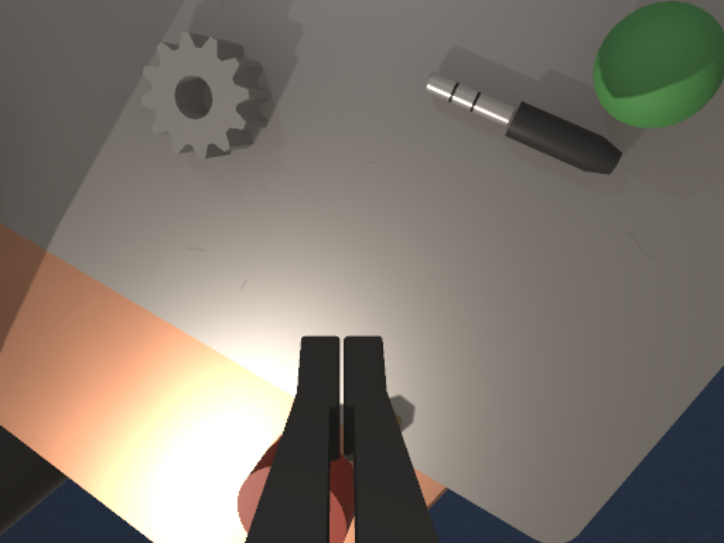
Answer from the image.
If I drew a straight line from the ball @ (659, 64) to the gear @ (187, 95), how long would it be, in metres? -> 0.148 meters
If you measured straight from the plug @ (533, 127) to pixel (2, 379) with a ruler, what would you get, in metres? -> 0.272 meters
From where this photo was taken, how far away is the gear @ (187, 95), in metres? -> 0.197 meters
At what distance from the camera does the ball @ (659, 64) appear, in metres? -> 0.139 meters
I'm trying to figure out if the plug @ (533, 127) or pixel (33, 540) is closer to the camera. Which? -> The plug @ (533, 127)
How far does pixel (611, 178) lie from the point of view of this shot, in metres? -> 0.179 meters
Looking at this photo, what's the depth of pixel (2, 379), in metres? -> 0.275 meters
how far is pixel (611, 178) from pixel (119, 497) in real life
Answer in metres. -> 0.265 meters
